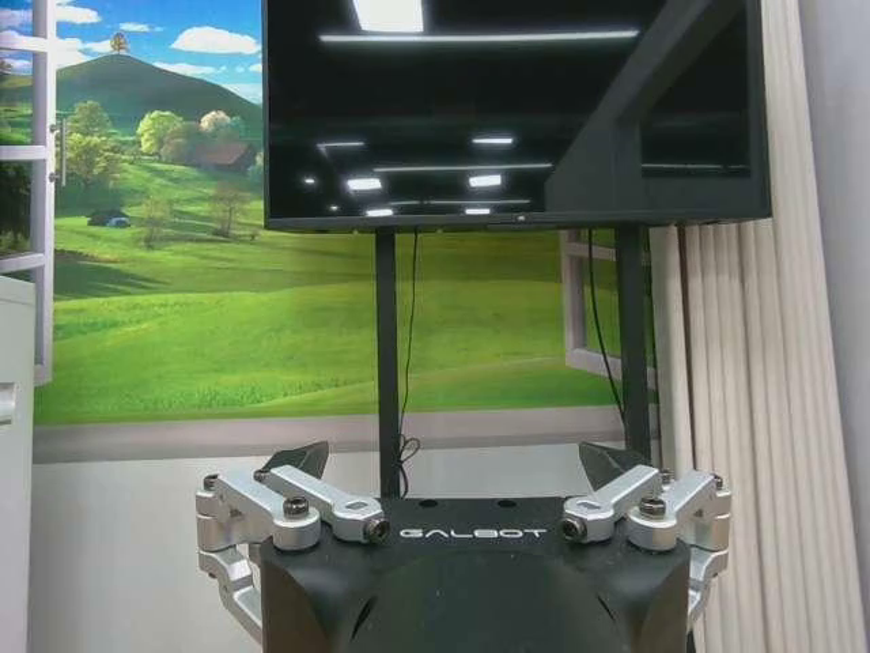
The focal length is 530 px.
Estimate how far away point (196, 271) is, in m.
1.21
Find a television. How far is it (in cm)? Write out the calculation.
Location: (510, 108)
Endpoints: (265, 114), (763, 114)
Span in the image = 763 - 265 = 498 px
Physical span ≈ 95.7 cm
Depth = focal length × physical span / span in the image = 530 × 95.7 / 498 = 101.8 cm
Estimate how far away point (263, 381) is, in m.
1.21
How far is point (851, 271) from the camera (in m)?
1.11
